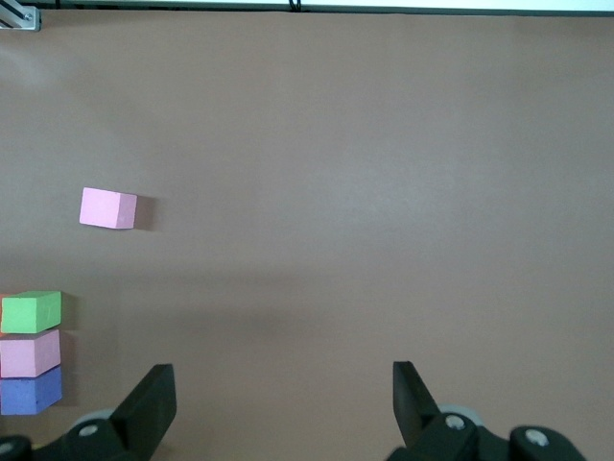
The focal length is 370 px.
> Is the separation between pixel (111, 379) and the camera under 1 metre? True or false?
True
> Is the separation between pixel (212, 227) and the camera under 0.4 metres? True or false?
False
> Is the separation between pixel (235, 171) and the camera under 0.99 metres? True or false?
True
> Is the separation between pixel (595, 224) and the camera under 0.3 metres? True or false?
False
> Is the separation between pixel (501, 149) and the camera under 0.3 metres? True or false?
False
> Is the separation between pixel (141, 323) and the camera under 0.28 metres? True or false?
False
